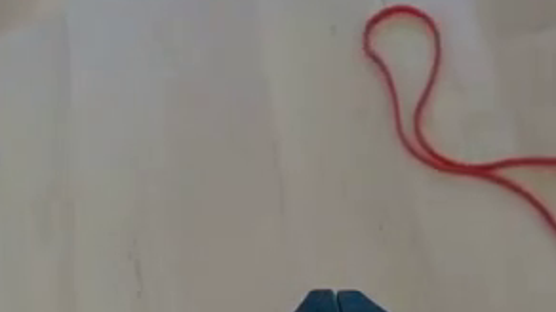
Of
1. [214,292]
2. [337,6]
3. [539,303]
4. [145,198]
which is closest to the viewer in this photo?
[539,303]

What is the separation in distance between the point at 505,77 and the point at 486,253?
0.249 feet

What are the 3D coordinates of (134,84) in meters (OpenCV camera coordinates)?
(-0.067, -0.033, 0.291)

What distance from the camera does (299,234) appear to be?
0.24 metres

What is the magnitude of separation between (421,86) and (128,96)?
0.433ft

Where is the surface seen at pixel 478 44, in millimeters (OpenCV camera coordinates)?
(84, -46, 266)

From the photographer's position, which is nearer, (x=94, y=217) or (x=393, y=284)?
(x=393, y=284)

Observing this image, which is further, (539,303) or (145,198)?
(145,198)

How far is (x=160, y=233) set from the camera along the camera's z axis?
25.6 cm

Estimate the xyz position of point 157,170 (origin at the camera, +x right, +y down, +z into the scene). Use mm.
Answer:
(-53, 7, 269)

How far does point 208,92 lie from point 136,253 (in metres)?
0.08

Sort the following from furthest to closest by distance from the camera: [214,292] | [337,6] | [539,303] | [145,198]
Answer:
[337,6], [145,198], [214,292], [539,303]

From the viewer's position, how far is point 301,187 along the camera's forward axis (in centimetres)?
25.3

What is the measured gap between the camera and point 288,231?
0.25m

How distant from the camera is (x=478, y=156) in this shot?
0.24 m

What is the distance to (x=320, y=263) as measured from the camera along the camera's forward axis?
0.780 feet

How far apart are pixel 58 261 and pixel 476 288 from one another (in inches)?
6.72

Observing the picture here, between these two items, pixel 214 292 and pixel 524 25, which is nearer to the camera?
pixel 214 292

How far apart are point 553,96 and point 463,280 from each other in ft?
0.28

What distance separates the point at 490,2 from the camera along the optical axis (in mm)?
274

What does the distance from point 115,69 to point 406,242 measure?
0.16 metres

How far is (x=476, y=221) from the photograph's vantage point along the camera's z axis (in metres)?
0.23

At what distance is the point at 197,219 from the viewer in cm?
25.5
